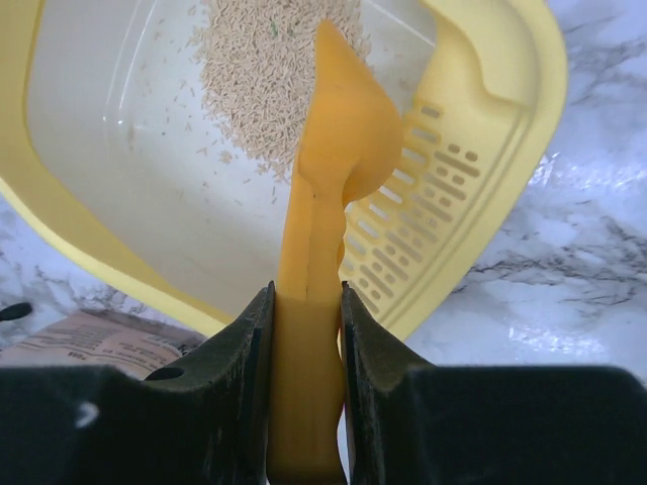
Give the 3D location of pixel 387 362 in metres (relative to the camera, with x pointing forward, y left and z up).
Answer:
(0.080, -0.012, -0.024)

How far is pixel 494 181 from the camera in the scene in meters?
0.198

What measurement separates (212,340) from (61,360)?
306 millimetres

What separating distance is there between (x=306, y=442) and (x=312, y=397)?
0.011 meters

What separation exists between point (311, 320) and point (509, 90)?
143 millimetres

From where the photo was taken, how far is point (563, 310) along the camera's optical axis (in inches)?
10.95

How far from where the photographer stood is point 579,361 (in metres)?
0.280

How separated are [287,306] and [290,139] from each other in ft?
0.752

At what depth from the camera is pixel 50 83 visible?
34.4 centimetres

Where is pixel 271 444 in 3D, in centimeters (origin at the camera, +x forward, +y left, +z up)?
(10.6, 1.5, -5.4)

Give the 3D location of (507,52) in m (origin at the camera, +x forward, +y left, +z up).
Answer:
(0.182, -0.084, 0.089)

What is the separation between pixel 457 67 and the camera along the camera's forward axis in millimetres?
196

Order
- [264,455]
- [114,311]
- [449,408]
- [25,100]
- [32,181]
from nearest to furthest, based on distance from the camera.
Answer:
[449,408] → [264,455] → [32,181] → [25,100] → [114,311]

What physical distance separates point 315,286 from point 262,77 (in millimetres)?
247

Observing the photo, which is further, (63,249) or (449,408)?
(63,249)

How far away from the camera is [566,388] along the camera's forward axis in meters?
0.033

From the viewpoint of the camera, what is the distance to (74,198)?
31.2cm

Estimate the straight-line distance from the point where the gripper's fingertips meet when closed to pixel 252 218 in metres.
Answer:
0.220

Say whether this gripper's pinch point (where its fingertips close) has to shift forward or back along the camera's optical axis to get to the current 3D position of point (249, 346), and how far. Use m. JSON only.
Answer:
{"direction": "back", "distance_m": 0.057}

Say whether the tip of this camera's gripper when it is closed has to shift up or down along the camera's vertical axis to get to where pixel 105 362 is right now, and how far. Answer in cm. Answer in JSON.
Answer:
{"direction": "down", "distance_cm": 7.9}

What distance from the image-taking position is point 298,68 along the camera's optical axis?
310mm

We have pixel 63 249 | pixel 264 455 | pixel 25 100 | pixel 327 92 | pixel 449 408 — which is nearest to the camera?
pixel 449 408

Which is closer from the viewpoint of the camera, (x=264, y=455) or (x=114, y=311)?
(x=264, y=455)

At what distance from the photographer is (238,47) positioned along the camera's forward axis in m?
0.329

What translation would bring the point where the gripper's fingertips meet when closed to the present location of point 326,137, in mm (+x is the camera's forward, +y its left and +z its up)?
(14, -6, 63)

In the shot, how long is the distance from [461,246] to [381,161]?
2.77 inches

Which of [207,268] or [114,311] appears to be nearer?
[207,268]
